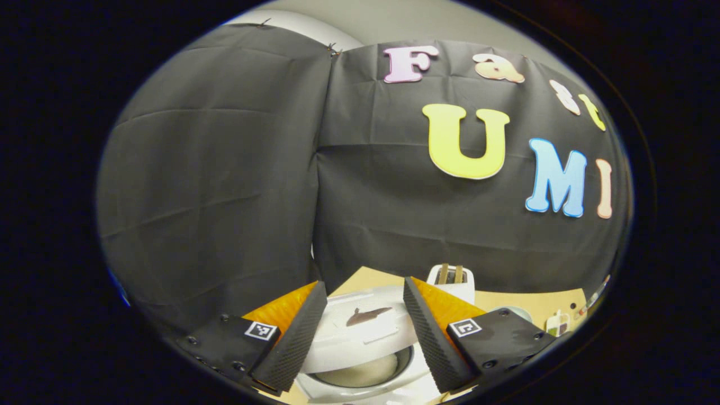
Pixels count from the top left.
Estimate depth: point (x=435, y=174). Use cm. Return JSON.
Answer:
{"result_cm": 63.3}
Which is closer to the camera if you compare point (x=377, y=76) and point (x=500, y=237)? Return JSON.
Answer:
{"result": "point (x=500, y=237)"}
Estimate the camera's range to point (x=437, y=172). Use cm. Return JSON.
Answer:
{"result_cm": 62.8}
What's the distance from my viewpoint to point (x=444, y=317)? Use cm. Return JSON.
Answer:
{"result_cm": 7.8}
How far back from the lens is point (x=273, y=285)? Use cm. Return JSON.
Answer:
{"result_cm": 78.2}
How far are point (x=273, y=285) and point (x=377, y=76) from each other? Use cm. Return JSON.
Answer:
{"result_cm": 137.5}
What is the true 3D distance from point (x=435, y=174) to point (x=500, y=237)? Use cm. Return JSON.
Answer:
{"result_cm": 38.3}
How much distance separates the camera from point (x=279, y=85)? Use cm. Return JSON.
Answer:
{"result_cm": 61.9}
